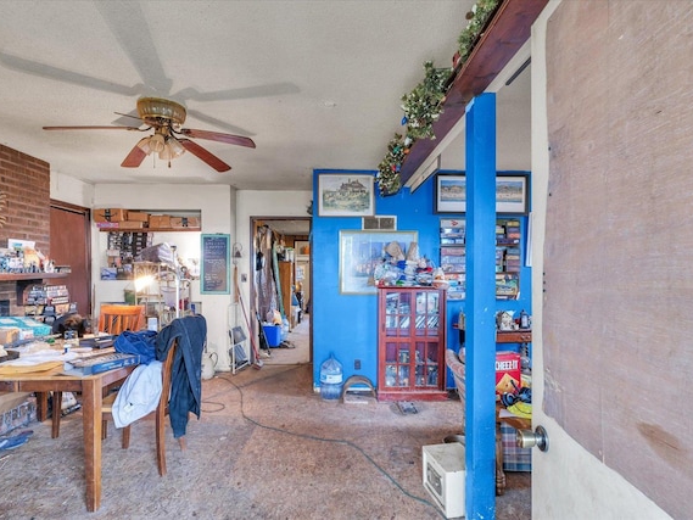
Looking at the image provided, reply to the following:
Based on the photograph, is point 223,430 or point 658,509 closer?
point 658,509

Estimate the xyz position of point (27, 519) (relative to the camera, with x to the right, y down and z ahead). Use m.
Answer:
(-1.78, 1.45, 2.05)

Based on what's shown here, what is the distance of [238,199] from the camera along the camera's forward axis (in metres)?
5.21

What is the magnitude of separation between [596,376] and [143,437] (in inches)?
134

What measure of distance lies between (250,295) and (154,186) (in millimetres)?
1959

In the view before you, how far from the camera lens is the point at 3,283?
3444 millimetres

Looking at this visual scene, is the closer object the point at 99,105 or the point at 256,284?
the point at 99,105

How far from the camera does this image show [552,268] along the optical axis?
958 mm

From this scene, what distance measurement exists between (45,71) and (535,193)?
8.76 feet

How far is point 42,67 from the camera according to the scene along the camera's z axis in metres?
2.07

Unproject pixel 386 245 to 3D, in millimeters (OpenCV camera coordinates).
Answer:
(477, -172, 4209)

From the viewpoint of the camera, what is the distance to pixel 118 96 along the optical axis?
93.8 inches

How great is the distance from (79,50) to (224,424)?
291 centimetres

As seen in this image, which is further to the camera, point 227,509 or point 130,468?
point 130,468

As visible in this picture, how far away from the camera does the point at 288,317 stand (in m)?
7.89

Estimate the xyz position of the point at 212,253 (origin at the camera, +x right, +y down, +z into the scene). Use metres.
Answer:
(-1.82, -0.08, 4.94)

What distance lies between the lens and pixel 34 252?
12.0 feet

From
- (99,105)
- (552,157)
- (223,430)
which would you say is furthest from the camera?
(223,430)

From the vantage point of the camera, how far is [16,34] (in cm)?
179

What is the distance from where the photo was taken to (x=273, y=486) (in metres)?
2.33

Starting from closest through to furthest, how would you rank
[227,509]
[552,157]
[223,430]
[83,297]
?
[552,157] < [227,509] < [223,430] < [83,297]

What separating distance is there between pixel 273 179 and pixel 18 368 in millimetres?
3068

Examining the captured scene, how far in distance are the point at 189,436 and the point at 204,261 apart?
251 cm
